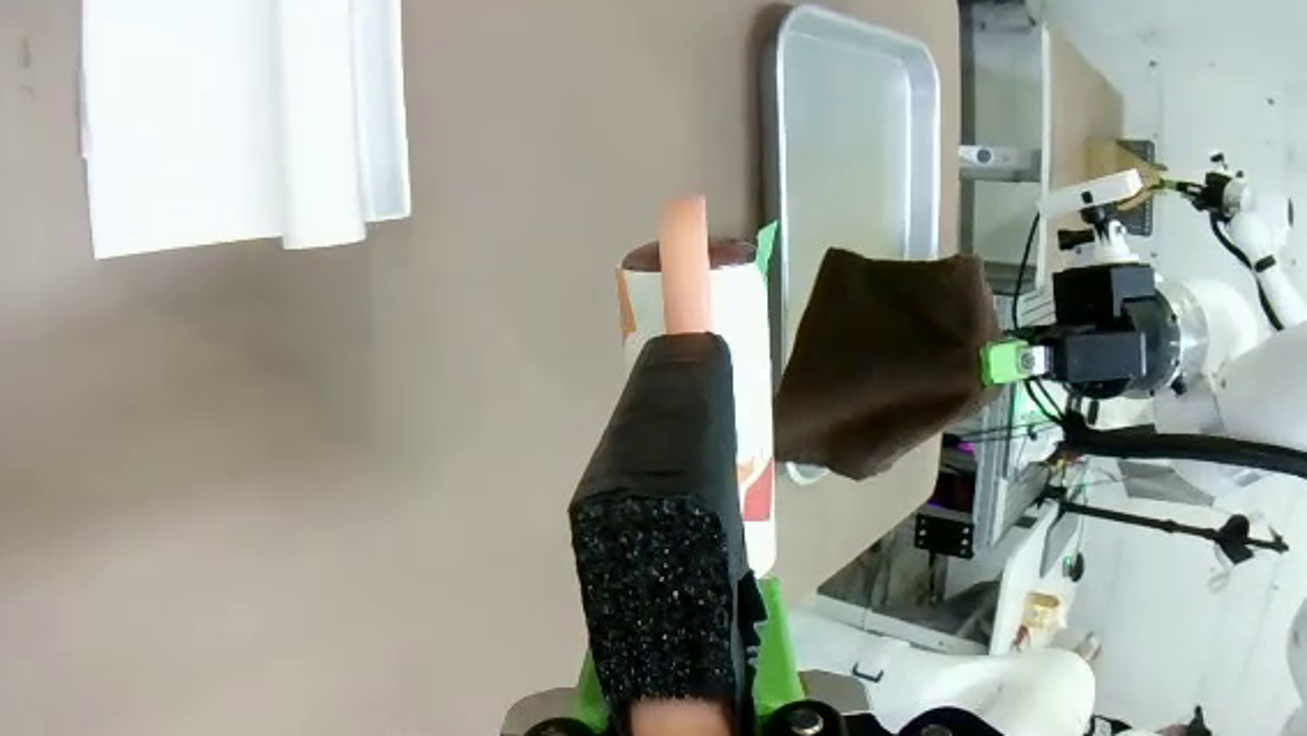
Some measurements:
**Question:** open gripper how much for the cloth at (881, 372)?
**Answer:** approximately 11 centimetres

